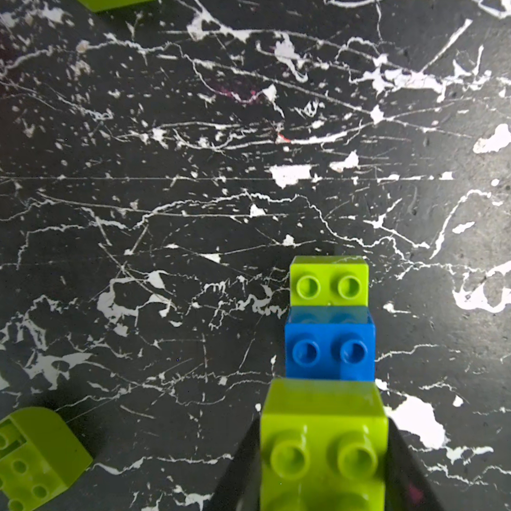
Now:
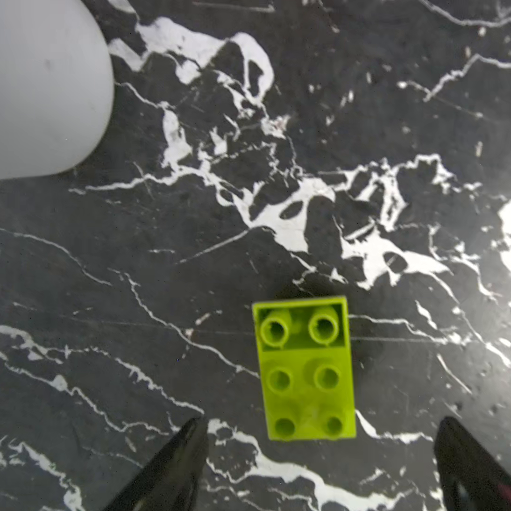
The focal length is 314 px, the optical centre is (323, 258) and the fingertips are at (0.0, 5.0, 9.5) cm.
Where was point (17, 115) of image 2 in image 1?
out of view
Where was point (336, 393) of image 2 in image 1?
[28, 473]
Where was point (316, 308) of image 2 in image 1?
out of view
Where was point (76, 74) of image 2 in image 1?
out of view
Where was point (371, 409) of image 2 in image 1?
[106, 458]
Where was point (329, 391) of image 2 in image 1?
[24, 473]
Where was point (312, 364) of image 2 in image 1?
[8, 463]
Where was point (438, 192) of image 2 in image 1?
[57, 314]
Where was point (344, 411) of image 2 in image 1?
[41, 480]
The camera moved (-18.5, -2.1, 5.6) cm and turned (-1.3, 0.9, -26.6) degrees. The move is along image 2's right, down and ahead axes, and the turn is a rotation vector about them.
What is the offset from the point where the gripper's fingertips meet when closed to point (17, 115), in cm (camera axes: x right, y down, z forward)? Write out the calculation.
Same point in image 1: out of view, so can't triangulate
Depth by eye ≈ 8.4 cm
Right of the camera ≈ -8.2 cm
Down from the camera ≈ -3.6 cm
Offset = (right, down, depth) - fingertips = (-8.2, -3.6, 8.4) - (0.0, 5.0, 9.5) = (-8.2, -8.6, -1.1) cm
Would the fingertips close on that exact spot? no
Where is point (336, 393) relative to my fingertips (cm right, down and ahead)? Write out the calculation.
Same point in image 1: (28, 473)
Lens distortion: small
Without the rotation = (28, 473) rotated by (1.3, -0.9, 26.6) degrees = (-43, 311)
Shift in x = -43 - 336 = -379 px
Pixels from centre = -43 - 323 = -366 px
Depth = (focal length × move right - pixels from centre × move ahead) / shift = (314 × (-18.5) - (-366) × 5.6) / (-379) = (-5809 - (-2049.6)) / (-379) = -3759.4 / (-379) = 9.9 cm
Right of the camera ≈ 0.4 cm
Down from the camera ≈ 4.0 cm
Offset = (right, down, depth) - fingertips = (0.4, 4.0, 9.9) - (0.0, 5.0, 9.5) = (0.4, -1.0, 0.4) cm
Would the fingertips close on that exact spot? maybe
